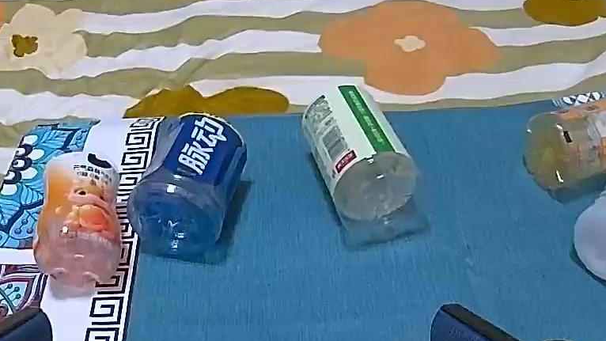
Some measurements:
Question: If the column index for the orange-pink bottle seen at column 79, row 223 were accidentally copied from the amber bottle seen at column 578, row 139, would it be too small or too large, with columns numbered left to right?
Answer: too large

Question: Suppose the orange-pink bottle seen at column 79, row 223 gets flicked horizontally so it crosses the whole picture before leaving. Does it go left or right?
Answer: right

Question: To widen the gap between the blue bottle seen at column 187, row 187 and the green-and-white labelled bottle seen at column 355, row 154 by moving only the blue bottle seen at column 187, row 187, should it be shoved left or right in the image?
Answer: left

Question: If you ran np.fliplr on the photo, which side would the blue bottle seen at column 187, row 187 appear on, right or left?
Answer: right

